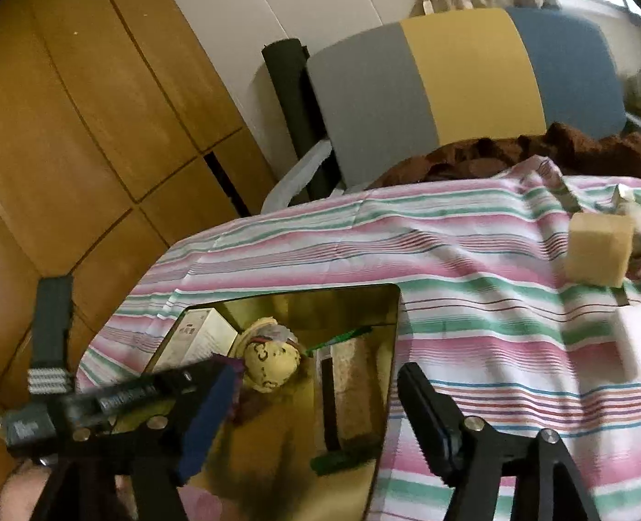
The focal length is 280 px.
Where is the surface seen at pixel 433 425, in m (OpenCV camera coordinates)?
(0.035, 0.050, 0.072)

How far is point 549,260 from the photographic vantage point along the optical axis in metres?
0.220

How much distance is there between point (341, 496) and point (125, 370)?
0.420m

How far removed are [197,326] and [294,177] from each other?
1.902ft

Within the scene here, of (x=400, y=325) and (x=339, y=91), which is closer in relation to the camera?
(x=400, y=325)

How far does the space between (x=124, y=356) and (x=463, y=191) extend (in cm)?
63.1

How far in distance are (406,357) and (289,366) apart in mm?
100

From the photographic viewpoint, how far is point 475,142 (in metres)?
0.527

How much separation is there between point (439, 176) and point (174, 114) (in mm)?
1018

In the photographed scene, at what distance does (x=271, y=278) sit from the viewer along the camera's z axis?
0.392 metres

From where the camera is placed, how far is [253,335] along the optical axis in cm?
24.4

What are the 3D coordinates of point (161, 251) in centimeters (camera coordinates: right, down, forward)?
(-55.7, -4.4, 88.7)

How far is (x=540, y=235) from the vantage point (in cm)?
25.1

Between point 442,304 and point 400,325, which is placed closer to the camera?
point 400,325

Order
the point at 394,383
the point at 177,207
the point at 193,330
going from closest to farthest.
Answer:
the point at 394,383
the point at 193,330
the point at 177,207

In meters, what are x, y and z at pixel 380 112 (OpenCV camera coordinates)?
(0.198, -0.496, 0.840)

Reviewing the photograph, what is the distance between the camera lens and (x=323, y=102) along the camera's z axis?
0.913 metres

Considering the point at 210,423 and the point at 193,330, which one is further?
the point at 193,330

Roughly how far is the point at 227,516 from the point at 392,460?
145 millimetres

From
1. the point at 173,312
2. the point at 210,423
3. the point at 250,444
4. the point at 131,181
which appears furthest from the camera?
the point at 131,181

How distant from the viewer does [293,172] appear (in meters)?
0.815

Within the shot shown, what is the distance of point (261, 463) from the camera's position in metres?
0.186

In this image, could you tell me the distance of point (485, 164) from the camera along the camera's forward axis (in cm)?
51.8
